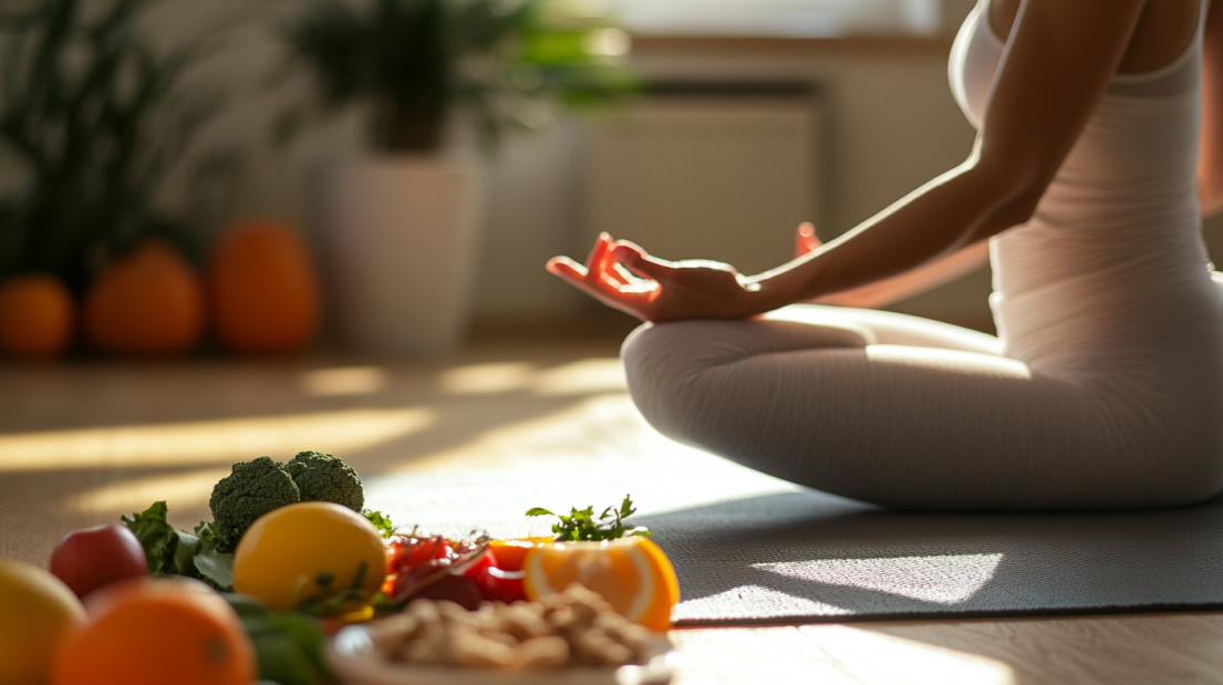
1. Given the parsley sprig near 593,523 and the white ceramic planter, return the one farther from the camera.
It's the white ceramic planter.
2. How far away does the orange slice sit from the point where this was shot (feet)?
Close to 3.1ft.
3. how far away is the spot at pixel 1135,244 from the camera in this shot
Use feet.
That's 4.3ft.
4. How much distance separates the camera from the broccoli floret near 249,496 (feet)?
3.5ft or so.
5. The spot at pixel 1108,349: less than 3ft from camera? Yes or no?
no
